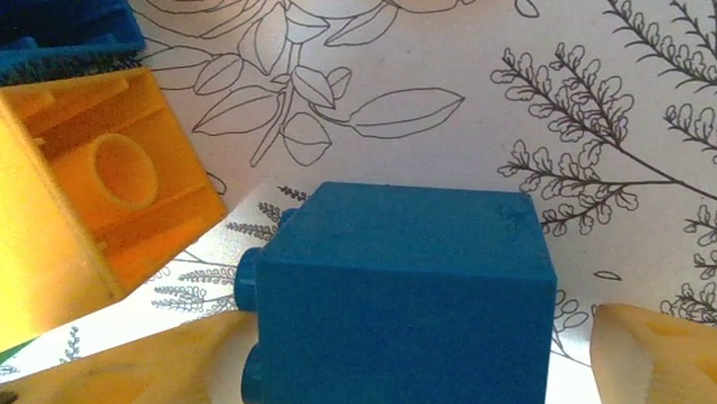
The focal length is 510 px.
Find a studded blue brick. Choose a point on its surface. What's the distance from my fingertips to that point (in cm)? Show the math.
Where the fingertips would meet: pixel (428, 332), depth: about 9.3 cm
Studded blue brick: pixel (401, 298), depth: about 7.1 cm
Ahead = object depth - fingertip depth = 7.1 - 9.3 = -2.2 cm
Right of the fingertips: about -0.4 cm
Down from the fingertips: about -1.3 cm
Straight-line distance = sqrt(ahead^2 + right^2 + down^2) = sqrt((-2.2)^2 + (-0.4)^2 + (-1.3)^2) = 2.6 cm
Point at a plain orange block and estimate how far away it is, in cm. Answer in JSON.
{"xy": [109, 194], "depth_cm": 7.6}
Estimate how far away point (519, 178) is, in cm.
9.1
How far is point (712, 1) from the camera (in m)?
0.08
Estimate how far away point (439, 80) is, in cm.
8.9
